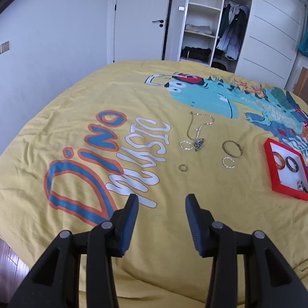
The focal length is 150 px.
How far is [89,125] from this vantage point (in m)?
0.422

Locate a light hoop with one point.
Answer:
(185, 144)

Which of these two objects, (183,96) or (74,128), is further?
(183,96)

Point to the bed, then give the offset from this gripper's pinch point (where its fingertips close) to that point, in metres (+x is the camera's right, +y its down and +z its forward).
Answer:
(46, 132), offset (-0.380, -0.115, 0.268)

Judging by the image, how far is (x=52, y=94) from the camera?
3.787 feet

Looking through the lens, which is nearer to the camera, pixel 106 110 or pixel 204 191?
pixel 204 191

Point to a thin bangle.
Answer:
[232, 149]

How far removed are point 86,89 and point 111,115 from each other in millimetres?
337

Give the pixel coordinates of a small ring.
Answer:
(183, 167)

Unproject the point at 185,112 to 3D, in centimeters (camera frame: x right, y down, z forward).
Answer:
(11.1, -14.8, 50.1)

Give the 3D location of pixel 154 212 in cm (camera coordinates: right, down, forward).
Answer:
(0.1, 10.9, 25.8)

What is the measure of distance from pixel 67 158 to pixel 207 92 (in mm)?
671

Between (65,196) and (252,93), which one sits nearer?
(65,196)

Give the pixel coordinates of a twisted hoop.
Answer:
[229, 163]

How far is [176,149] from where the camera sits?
38.2cm

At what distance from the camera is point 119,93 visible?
1.862 ft

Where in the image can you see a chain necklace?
(199,129)

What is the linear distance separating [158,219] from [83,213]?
14.5cm

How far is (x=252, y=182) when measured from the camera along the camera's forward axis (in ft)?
1.050

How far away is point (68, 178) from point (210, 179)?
33.2 centimetres

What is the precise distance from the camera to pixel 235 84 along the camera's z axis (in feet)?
2.739

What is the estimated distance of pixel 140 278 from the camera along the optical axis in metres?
0.175

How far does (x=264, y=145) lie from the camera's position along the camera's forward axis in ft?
1.372
